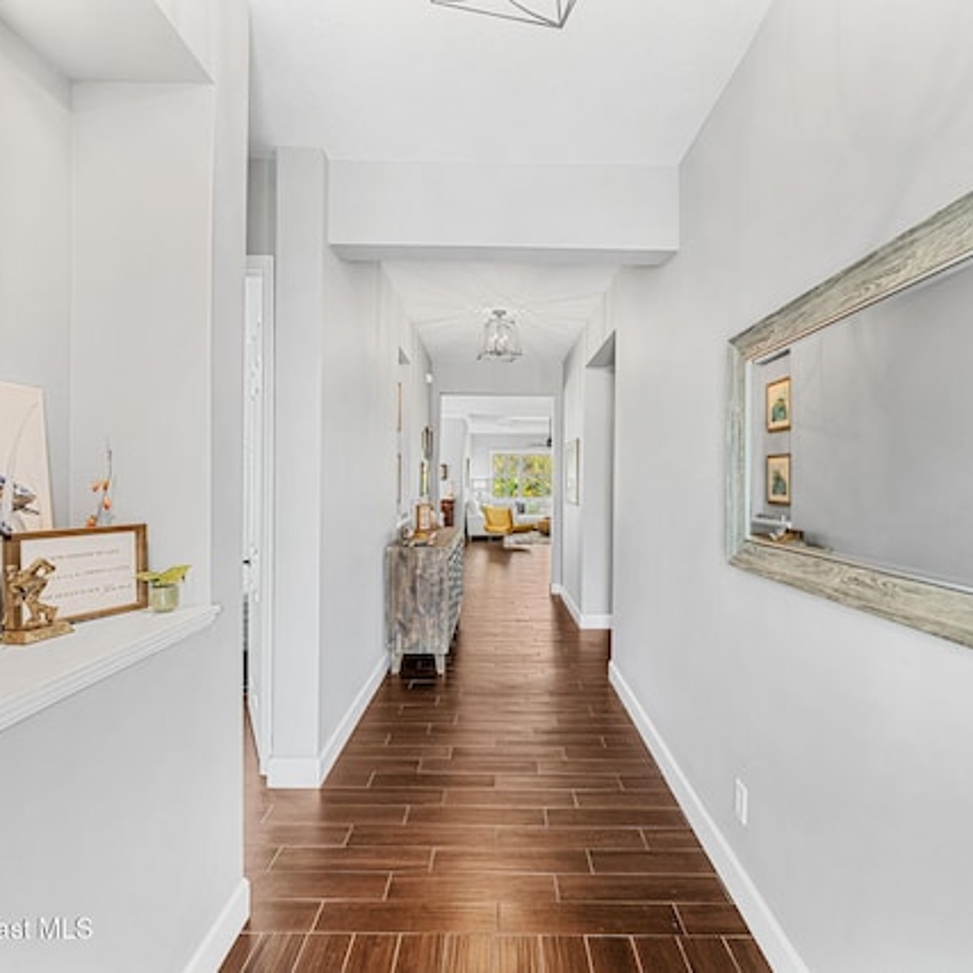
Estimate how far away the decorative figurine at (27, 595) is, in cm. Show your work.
Endpoints: (36, 559), (36, 643)
Actual size ~ 16.3 cm
Size in the image = 643 - 559 = 84 px
Focal length ~ 690 px
Distance = focal length * actual size / size in the image = 690 * 16.3 / 84 = 133.9 cm
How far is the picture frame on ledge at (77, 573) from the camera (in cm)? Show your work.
Endpoints: (2, 568), (147, 557)
Actual size ~ 32.0 cm
Size in the image = sqrt((147 - 2)**2 + (568 - 557)**2) = 145 px
Distance = focal length * actual size / size in the image = 690 * 32.0 / 145 = 152.3 cm
